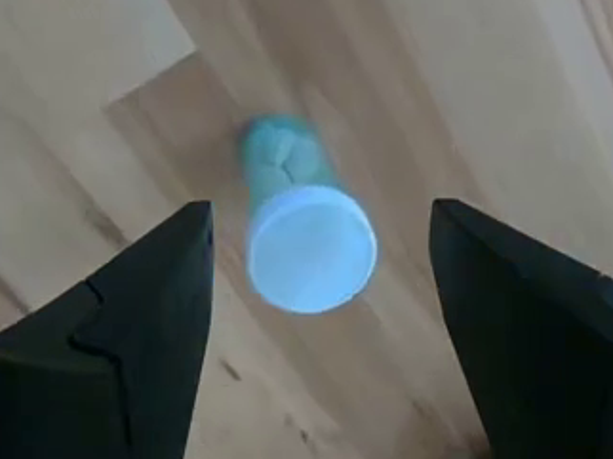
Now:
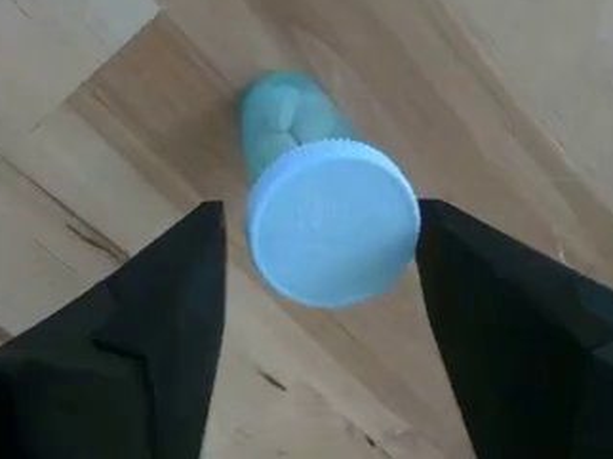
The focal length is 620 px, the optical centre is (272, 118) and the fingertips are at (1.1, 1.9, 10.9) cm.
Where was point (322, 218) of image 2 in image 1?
[308, 245]
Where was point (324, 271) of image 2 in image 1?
[298, 286]
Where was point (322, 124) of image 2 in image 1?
[311, 166]
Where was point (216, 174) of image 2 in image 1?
[215, 188]
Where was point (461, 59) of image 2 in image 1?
[433, 129]
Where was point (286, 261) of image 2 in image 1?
[271, 276]
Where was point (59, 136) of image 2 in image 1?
[92, 135]
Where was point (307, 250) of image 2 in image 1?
[288, 269]
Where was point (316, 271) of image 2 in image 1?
[293, 285]
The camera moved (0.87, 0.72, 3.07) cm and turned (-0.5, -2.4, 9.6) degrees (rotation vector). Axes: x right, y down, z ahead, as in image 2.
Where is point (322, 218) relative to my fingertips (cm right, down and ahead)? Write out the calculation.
In image 1: (308, 245)
Lens distortion: small
With the camera's turn undone = (308, 245) rotated by (0.5, 2.4, -9.6) degrees = (354, 230)
Shift in x = 354 - 322 = 32 px
Pixels from centre = 354 - 272 = 82 px
Depth = (focal length * move right - pixels from centre * move ahead) / shift = (620 * 0.87 - 82 * 3.07) / 32 = (539.4 - 251.74) / 32 = 287.66 / 32 = 9.0 cm
Right of the camera = (x - centre x) * depth / focal length = (322 - 272) * 9.0 / 620 = 0.7 cm
Down from the camera = (y - centre y) * depth / focal length = (218 - 118) * 9.0 / 620 = 1.5 cm
Offset = (right, down, depth) - fingertips = (0.7, 1.5, 9.0) - (1.1, 1.9, 10.9) = (-0.4, -0.4, -1.9) cm
Is that point where the fingertips would close? maybe
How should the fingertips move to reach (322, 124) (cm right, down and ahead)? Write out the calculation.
In image 1: (311, 166)
Lens distortion: small
With the camera's turn undone = (311, 166) rotated by (0.5, 2.4, -9.6) degrees = (344, 151)
Shift in y = 151 - 124 = 27 px
Pixels from centre = 151 - 118 = 33 px
Depth = (focal length * move down - pixels from centre * move ahead) / shift = (620 * 0.72 - 33 * 3.07) / 27 = (446.4 - 101.31) / 27 = 345.09 / 27 = 12.8 cm
Right of the camera = (x - centre x) * depth / focal length = (322 - 272) * 12.8 / 620 = 1.0 cm
Down from the camera = (y - centre y) * depth / focal length = (124 - 118) * 12.8 / 620 = 0.1 cm
Offset = (right, down, depth) - fingertips = (1.0, 0.1, 12.8) - (1.1, 1.9, 10.9) = (-0.1, -1.8, 1.9) cm
Is that point where the fingertips would close? no
